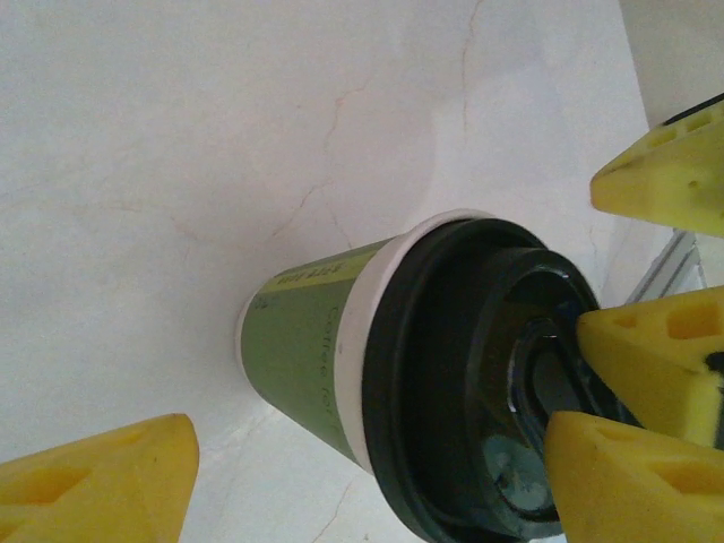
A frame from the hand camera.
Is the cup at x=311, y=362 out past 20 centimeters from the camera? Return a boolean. False
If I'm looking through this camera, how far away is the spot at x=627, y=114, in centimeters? 46.0 centimeters
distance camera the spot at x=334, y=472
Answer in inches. 8.8 inches
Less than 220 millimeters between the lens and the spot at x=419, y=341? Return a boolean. True
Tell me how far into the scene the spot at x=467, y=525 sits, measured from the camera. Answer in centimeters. 10.1 centimeters
